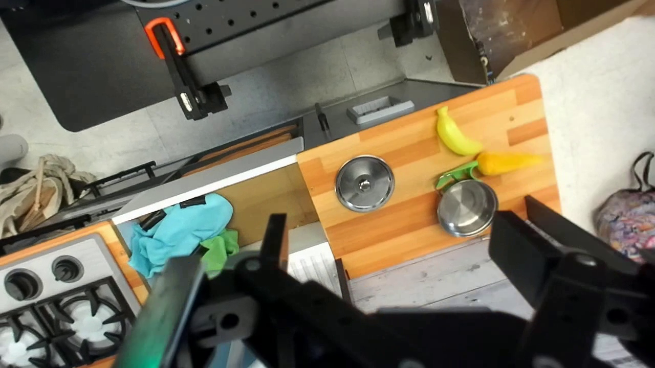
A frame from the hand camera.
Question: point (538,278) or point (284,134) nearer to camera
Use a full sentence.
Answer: Comparing point (538,278) with point (284,134), the nearer to the camera is point (538,278).

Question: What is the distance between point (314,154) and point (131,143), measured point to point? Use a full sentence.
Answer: In the real scene, point (314,154) and point (131,143) are separated by 81.5 cm, point to point.

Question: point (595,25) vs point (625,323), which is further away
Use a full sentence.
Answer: Between point (625,323) and point (595,25), the one that lies farther from the camera is point (595,25).

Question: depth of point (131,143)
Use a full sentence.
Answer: Relative to the camera, point (131,143) sits at a depth of 114.3 cm.

